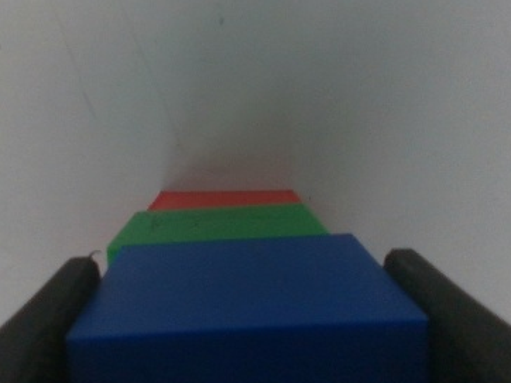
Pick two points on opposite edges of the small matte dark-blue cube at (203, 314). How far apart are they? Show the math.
Physical span ≈ 5.3 cm
Opposite edges: (80, 316), (422, 312)
Span in the image = √((422 − 80)² + (316 − 312)²) = 342 px
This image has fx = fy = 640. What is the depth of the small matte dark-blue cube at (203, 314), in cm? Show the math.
Depth = focal length × physical span / span in the image = 640 × 5.3 / 342 = 9.9 cm
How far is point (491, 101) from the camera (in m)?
0.235
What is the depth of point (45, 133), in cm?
23.1
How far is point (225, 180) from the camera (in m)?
0.234
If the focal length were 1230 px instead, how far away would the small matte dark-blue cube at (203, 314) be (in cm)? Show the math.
Depth = focal length × physical span / span in the image = 1230 × 5.3 / 342 = 19.1 cm
